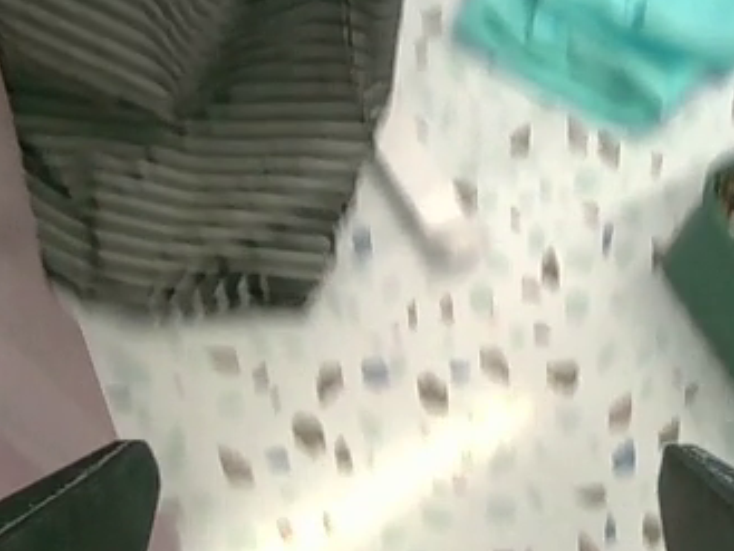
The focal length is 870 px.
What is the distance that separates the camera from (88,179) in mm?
450

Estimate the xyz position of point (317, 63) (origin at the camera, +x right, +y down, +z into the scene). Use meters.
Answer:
(-0.021, -0.095, 0.400)

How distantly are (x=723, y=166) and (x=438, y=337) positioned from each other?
184mm

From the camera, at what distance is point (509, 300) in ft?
1.65

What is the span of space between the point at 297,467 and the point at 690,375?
235 millimetres

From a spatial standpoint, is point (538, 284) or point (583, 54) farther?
point (583, 54)

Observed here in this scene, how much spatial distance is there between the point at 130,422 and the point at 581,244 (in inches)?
10.99

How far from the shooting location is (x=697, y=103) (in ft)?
1.96

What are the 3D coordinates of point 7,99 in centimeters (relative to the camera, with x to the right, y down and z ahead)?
(-17.0, -8.4, 43.6)

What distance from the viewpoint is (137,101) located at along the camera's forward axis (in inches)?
16.26

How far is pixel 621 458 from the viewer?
466mm

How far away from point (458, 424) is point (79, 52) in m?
0.26

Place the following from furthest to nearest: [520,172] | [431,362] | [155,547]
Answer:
1. [520,172]
2. [431,362]
3. [155,547]

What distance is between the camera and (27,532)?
0.10 metres

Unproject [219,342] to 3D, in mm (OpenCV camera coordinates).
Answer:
(-77, 36, 468)

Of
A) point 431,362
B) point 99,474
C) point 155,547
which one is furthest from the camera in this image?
point 431,362

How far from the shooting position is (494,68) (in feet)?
1.91

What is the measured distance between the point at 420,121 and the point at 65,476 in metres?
0.45

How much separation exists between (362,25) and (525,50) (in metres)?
0.23

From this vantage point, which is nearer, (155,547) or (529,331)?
(155,547)

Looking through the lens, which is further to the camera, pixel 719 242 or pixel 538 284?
pixel 538 284

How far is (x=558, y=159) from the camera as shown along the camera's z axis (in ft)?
1.82

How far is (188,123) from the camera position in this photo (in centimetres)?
43.2
